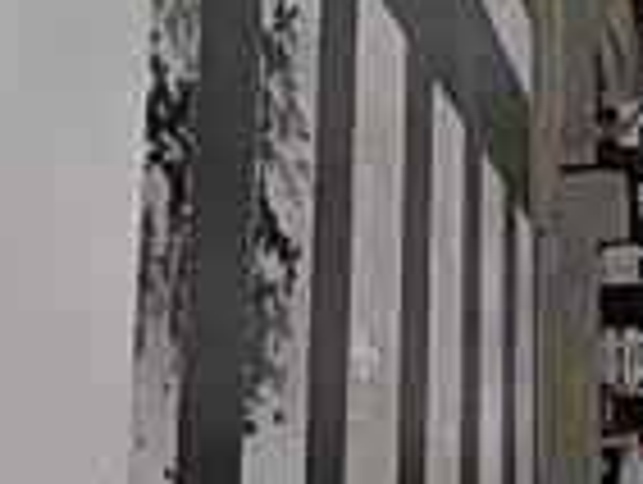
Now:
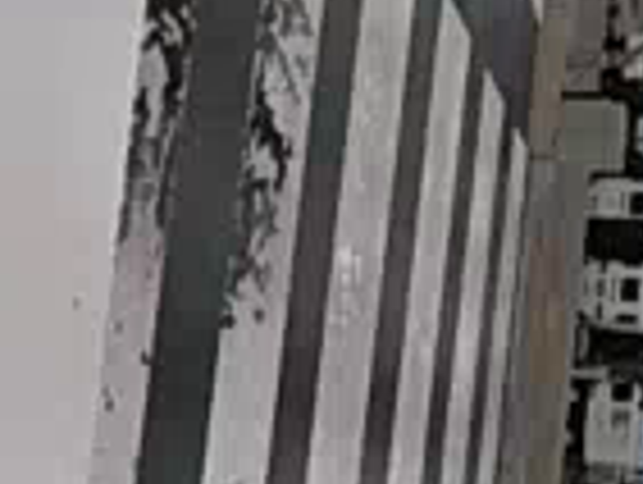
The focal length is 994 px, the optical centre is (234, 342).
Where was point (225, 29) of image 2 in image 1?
[224, 141]
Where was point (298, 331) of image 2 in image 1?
[320, 430]
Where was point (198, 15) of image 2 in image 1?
[196, 132]
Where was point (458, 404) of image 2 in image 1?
out of view
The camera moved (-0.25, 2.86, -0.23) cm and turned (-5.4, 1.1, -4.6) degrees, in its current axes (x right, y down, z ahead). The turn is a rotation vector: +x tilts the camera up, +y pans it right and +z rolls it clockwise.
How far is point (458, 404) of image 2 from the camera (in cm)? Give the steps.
Match in image 1: out of view, so can't triangulate
Depth ≈ 498.0 cm
